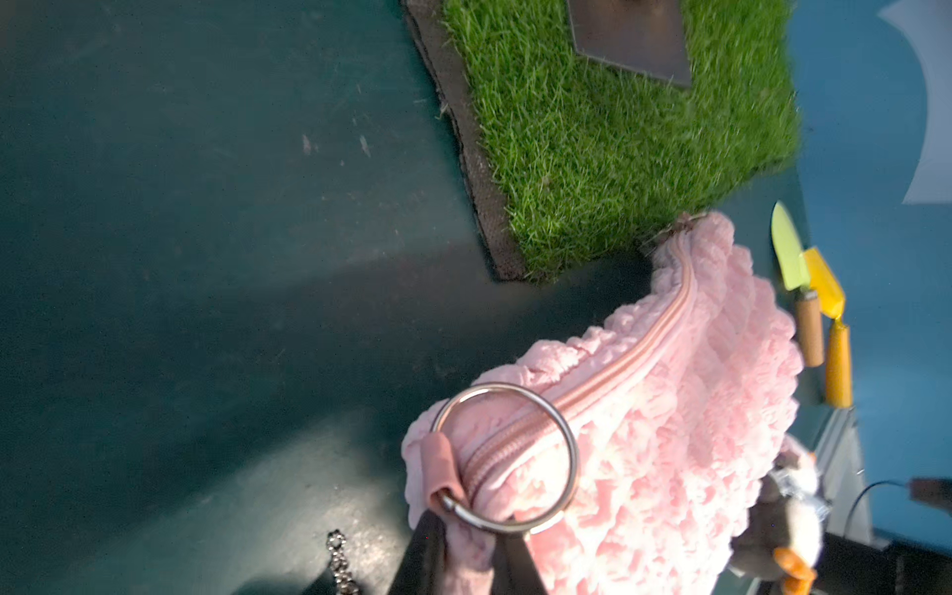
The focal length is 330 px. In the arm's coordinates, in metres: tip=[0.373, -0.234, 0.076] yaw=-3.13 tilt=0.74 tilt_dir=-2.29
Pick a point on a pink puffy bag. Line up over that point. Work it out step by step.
Pink puffy bag: pixel (669, 389)
Spot straight below the gripper: (470, 506)
Gap right in the picture ≈ 0.107 m
Gap up in the picture ≈ 0.023 m
Picture right, in the arm's axes = (cos(yaw), sin(yaw)) = (cos(-3.13), sin(-3.13)) = (-1.000, -0.012)
Picture up, in the arm's axes = (-sin(yaw), cos(yaw)) = (0.012, -1.000)
Move = gap right * picture right + gap up * picture up = 0.107 * (-1.000, -0.012) + 0.023 * (0.012, -1.000) = (-0.107, -0.024) m
Goal = tip + move = (0.373, -0.234) + (-0.107, -0.024) = (0.266, -0.258) m
Distance to move = sqrt((-0.107)^2 + (-0.024)^2) = 0.110 m
Lined up to begin with (within 0.02 m)? 0.110 >= 0.02, so no
